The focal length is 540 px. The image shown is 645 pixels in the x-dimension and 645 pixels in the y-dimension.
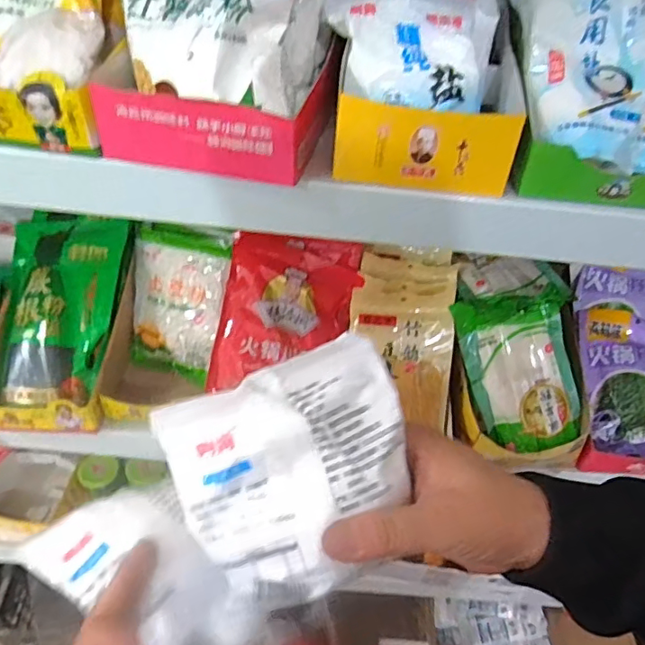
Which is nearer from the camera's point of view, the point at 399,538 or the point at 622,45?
the point at 399,538

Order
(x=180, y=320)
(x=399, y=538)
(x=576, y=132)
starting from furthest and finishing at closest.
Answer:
(x=180, y=320), (x=576, y=132), (x=399, y=538)

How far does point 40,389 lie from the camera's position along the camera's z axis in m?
0.718

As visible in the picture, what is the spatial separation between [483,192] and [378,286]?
0.264m

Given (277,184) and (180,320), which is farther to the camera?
(180,320)

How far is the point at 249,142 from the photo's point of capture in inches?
16.59

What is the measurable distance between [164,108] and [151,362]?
463 mm

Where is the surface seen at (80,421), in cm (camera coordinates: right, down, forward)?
(-30.4, 12.7, 70.6)

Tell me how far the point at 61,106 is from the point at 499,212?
353mm

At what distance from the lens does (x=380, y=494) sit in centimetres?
26.4

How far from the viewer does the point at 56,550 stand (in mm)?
324

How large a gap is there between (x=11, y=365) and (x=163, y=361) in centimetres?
18.7

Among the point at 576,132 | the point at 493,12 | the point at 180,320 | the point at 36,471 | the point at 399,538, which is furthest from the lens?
the point at 36,471

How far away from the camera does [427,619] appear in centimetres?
126.9

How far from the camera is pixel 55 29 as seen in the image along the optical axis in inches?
17.39

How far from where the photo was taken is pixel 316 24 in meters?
0.463

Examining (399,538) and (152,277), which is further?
(152,277)

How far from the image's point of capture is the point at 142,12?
16.96 inches

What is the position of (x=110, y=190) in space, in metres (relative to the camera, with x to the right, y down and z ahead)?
(-0.182, -0.112, 0.493)

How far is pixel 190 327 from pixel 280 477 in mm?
548

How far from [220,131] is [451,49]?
0.193 meters

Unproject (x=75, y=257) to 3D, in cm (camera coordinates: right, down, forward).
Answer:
(-32.8, -8.5, 76.0)

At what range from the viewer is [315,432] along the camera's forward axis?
0.264m
